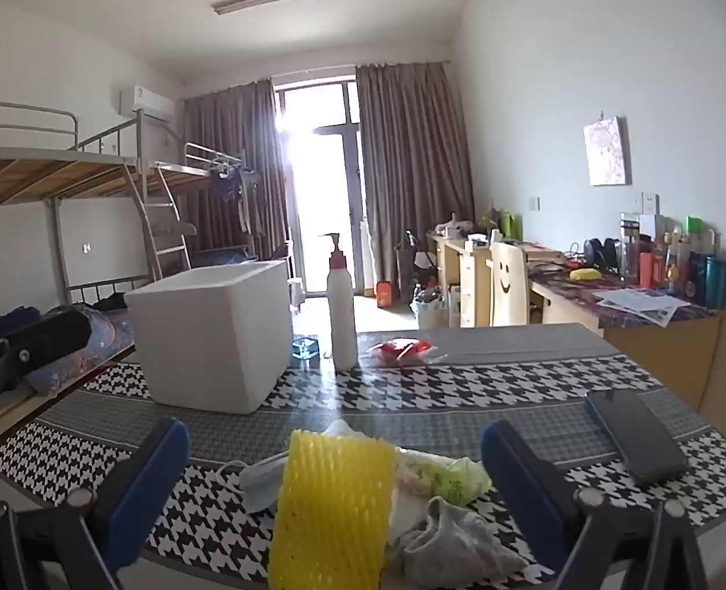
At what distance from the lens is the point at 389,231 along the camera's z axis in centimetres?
389.2

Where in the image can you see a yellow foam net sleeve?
[331, 516]

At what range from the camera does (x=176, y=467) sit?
87 mm

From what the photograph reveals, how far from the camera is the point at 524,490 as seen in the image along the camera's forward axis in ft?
0.25

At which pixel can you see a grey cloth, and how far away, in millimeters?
(449, 551), 160 millimeters

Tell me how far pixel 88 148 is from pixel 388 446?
10.720ft

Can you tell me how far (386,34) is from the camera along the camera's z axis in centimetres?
325.6

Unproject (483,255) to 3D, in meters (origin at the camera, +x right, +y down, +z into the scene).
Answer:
(0.664, -0.220, 1.861)

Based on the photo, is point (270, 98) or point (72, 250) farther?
point (270, 98)

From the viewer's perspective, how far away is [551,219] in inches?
76.29

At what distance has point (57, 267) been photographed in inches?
76.93

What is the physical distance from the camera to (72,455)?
279 mm

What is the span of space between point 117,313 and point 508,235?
2.72 meters

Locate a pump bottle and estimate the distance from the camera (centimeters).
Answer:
(342, 313), 49.5 centimeters

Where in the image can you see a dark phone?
(635, 436)

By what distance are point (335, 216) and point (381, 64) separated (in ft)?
6.42

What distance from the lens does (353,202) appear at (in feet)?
13.23

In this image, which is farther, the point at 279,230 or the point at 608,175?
the point at 279,230

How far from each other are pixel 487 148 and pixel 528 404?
3188 millimetres

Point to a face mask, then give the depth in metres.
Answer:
(262, 482), 0.233 metres

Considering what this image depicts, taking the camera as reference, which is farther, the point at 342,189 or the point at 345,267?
the point at 342,189

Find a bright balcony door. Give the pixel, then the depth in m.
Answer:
(322, 187), 4.013 m

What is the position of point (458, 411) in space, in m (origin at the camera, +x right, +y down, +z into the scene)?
(0.111, 0.132, 0.381)
